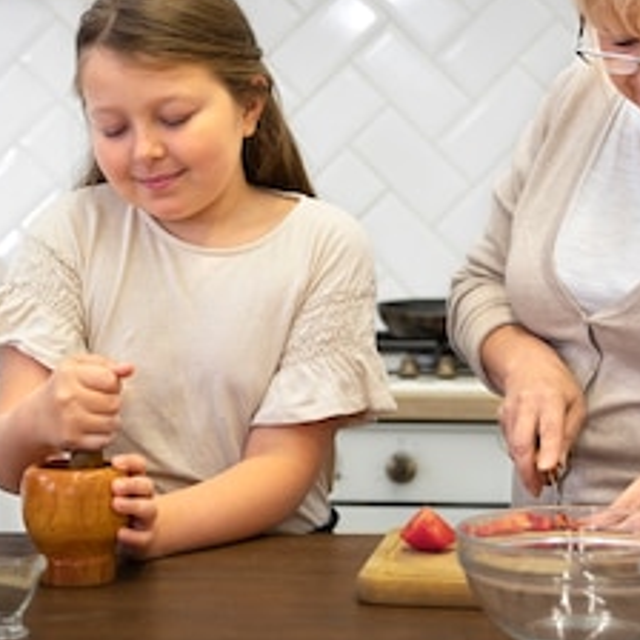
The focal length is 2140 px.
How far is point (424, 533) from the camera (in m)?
1.785
